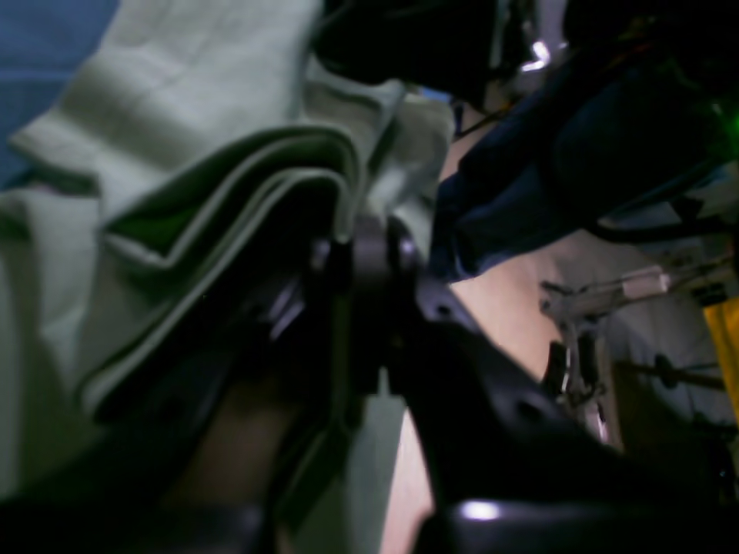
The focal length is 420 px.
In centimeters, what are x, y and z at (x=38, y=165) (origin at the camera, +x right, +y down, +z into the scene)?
(-11.4, -3.8, 14.0)

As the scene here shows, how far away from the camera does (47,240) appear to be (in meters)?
0.116

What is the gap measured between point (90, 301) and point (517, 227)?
80.7cm

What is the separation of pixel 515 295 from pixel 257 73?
5.799ft

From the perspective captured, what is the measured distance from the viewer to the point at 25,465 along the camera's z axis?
0.105 metres

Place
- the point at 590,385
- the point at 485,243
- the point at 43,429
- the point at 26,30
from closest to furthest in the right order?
the point at 43,429 → the point at 26,30 → the point at 485,243 → the point at 590,385

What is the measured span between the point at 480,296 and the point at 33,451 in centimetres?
164.7

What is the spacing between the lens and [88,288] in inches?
4.63

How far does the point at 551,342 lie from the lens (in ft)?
6.186

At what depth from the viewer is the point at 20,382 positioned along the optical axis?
109 mm

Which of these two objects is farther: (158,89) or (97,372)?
(158,89)

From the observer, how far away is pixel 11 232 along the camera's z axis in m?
0.119

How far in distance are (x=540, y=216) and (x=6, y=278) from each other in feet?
2.625

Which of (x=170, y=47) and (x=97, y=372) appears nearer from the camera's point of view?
(x=97, y=372)

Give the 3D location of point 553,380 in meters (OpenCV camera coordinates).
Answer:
(0.770, 0.433, 1.760)

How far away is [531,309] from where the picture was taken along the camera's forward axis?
187.0 centimetres

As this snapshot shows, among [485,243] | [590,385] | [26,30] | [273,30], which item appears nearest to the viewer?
[26,30]

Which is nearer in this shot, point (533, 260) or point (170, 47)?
point (170, 47)

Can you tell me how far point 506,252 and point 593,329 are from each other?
4.787 feet

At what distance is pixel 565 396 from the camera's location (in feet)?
5.783

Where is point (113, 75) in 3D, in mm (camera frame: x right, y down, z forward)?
(-99, -78, 159)

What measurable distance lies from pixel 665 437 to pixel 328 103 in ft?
9.210

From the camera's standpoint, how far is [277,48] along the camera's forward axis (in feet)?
0.704
